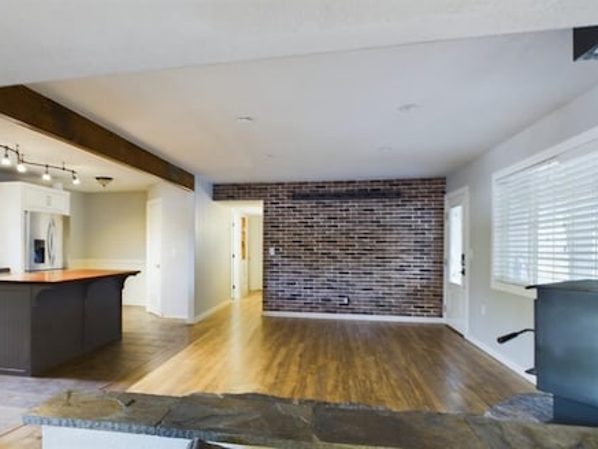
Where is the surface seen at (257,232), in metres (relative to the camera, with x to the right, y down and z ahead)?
(-1.09, 0.19, 10.29)

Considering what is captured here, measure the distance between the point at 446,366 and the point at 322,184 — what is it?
3541 millimetres

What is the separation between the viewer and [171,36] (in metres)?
1.31

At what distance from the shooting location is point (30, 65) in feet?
4.85

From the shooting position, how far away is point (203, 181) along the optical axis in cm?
648

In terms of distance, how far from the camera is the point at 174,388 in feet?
10.8

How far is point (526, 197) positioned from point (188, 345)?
3868 millimetres

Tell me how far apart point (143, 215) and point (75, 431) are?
6834mm

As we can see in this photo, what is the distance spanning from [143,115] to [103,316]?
104 inches

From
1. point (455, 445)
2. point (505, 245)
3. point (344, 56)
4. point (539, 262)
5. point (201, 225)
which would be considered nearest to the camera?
point (455, 445)

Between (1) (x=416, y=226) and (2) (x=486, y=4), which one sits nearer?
(2) (x=486, y=4)

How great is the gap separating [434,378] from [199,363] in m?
2.24

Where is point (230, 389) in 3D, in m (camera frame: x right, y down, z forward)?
(-0.58, 1.38, 3.33)

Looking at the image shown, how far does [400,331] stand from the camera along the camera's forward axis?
5888 millimetres

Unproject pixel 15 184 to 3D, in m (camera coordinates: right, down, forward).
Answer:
(-3.80, -0.54, 4.98)

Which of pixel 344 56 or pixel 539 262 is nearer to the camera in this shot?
pixel 344 56

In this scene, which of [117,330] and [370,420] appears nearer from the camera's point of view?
[370,420]

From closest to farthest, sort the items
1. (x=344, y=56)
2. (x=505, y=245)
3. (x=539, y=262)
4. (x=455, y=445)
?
(x=455, y=445) → (x=344, y=56) → (x=539, y=262) → (x=505, y=245)

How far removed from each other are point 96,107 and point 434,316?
18.9ft

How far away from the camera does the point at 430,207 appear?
6757mm

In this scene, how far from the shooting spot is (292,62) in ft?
7.45

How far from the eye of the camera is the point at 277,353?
4480 mm

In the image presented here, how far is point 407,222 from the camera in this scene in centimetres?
680
